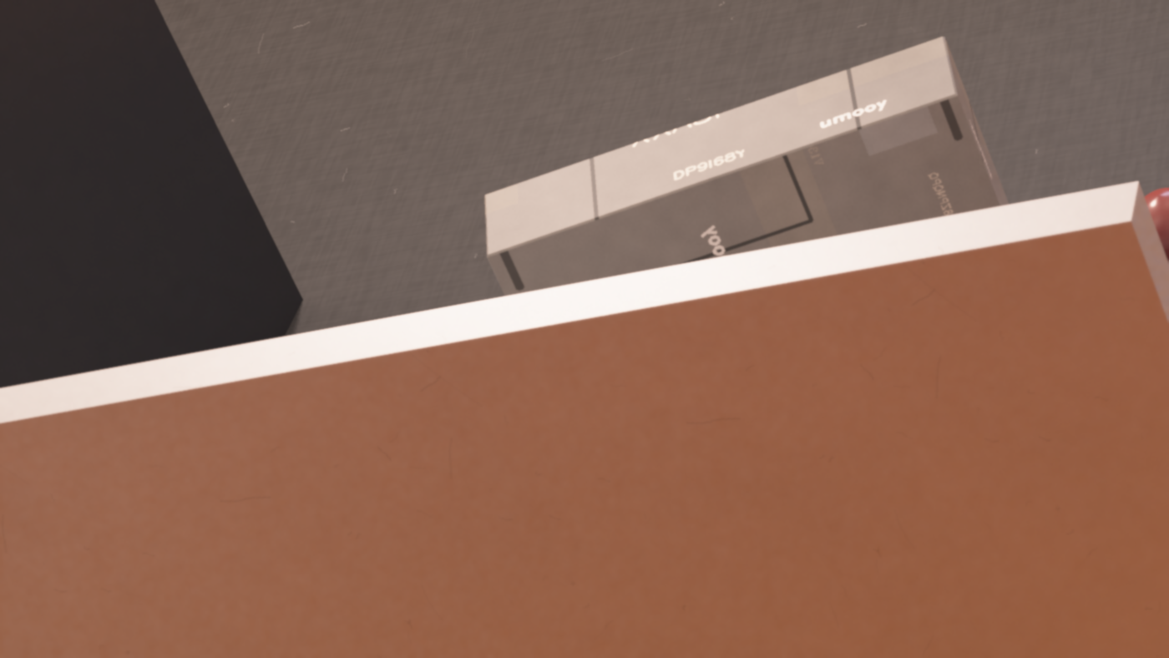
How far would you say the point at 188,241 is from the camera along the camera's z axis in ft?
7.873

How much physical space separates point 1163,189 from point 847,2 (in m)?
0.385

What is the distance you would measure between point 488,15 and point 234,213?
0.308m

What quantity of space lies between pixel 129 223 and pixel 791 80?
0.397 meters

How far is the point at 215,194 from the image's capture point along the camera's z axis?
2433 mm

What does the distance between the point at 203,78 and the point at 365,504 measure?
1343 mm

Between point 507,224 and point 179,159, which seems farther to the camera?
point 179,159

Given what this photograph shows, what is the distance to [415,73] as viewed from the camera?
8.763ft

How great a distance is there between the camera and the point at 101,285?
2.314 m

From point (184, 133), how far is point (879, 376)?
3.575 ft

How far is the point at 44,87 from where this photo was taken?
2288 millimetres

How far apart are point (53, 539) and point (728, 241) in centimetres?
47.6

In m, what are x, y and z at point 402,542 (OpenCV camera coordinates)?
(-0.059, 0.070, 1.456)

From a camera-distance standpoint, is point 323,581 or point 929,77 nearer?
point 323,581

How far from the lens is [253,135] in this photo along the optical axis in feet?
8.802

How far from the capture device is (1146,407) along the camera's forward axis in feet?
4.454

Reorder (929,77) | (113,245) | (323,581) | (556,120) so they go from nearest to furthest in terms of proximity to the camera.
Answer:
(323,581) < (929,77) < (113,245) < (556,120)

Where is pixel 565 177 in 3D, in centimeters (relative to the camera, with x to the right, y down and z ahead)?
(-0.8, -6.5, 191.4)

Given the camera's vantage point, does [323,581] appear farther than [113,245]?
No

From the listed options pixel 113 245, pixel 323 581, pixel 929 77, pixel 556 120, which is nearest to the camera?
pixel 323 581

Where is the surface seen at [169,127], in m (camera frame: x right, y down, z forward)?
(-0.223, -0.108, 2.396)

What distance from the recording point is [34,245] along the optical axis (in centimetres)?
226.0

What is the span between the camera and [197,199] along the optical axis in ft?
7.921
